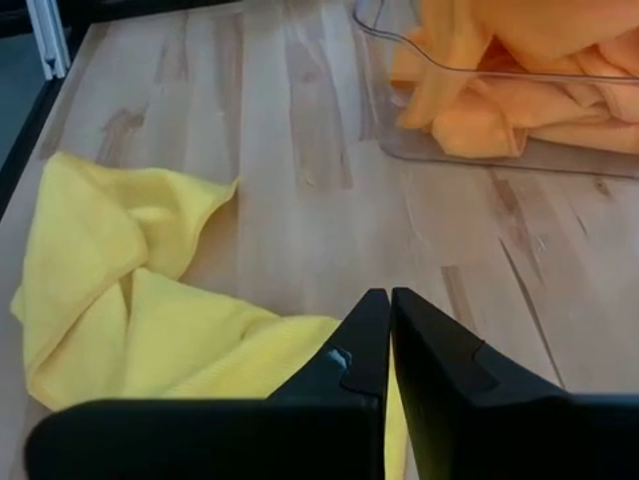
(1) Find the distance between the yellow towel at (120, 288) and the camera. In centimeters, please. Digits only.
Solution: 26.8
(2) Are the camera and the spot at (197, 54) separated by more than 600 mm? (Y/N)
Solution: N
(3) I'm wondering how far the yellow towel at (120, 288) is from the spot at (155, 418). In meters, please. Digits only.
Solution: 0.254
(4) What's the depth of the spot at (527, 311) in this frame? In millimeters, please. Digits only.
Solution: 245
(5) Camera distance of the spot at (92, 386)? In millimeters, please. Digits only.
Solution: 241
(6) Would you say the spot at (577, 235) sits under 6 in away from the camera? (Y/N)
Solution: N
